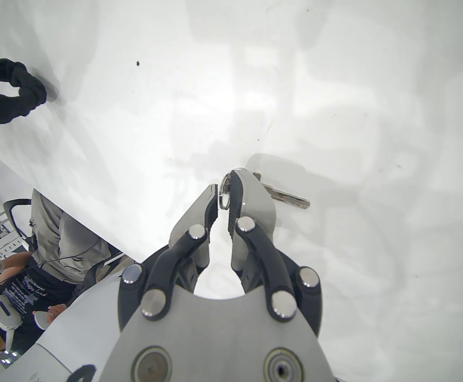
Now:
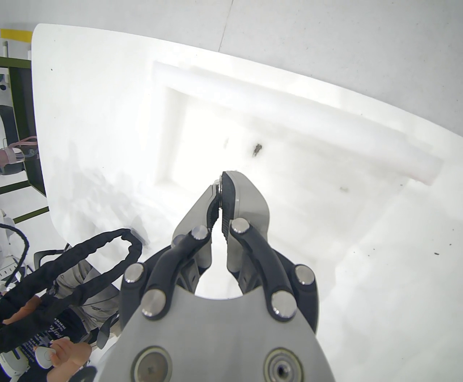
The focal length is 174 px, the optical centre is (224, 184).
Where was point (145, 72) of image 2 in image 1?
out of view
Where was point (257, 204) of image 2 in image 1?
moved
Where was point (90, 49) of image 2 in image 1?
out of view
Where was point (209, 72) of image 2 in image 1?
out of view
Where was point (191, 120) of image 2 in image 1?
out of view
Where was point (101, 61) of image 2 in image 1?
out of view
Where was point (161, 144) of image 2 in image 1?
out of view
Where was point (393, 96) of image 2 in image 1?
out of view
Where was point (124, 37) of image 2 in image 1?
out of view
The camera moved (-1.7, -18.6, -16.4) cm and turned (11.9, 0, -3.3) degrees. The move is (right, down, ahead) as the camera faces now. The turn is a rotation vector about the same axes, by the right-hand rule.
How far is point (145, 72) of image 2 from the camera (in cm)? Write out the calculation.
Match in image 1: out of view, so can't triangulate
Estimated depth ≈ 22.7 cm
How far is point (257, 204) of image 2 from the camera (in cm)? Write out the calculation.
Match in image 1: it moved, so can't triangulate
Estimated depth ≈ 9.6 cm
